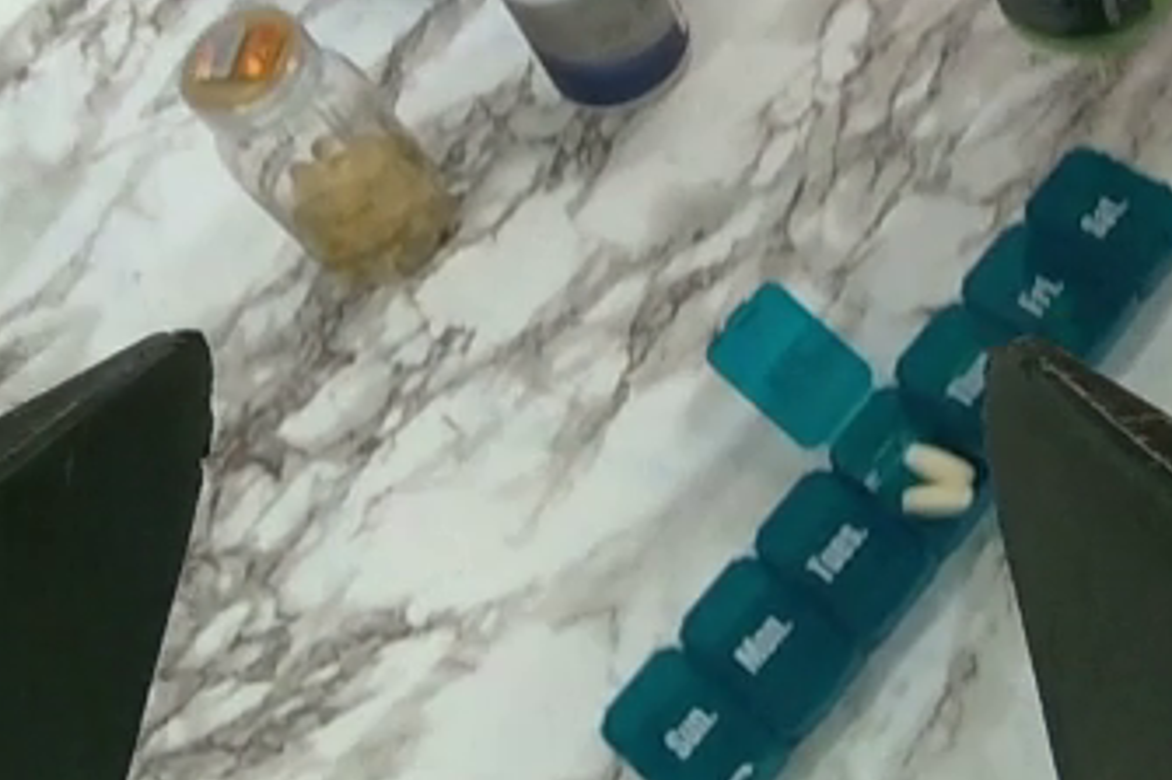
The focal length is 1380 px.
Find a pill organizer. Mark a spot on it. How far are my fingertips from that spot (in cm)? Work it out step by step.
Where the fingertips would meet: at (594, 368), depth ≈ 14.9 cm
Pill organizer: at (788, 624), depth ≈ 33.0 cm
Ahead = object depth − fingertip depth = 33.0 − 14.9 = 18.1 cm
Right of the fingertips ≈ 3.9 cm
Down from the fingertips ≈ 8.5 cm
Straight-line distance = √(ahead² + right² + down²) = √(18.1² + 3.9² + 8.5²) = 20.4 cm
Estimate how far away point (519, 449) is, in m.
0.405
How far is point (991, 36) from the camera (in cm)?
43.2
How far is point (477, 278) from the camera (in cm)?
44.4
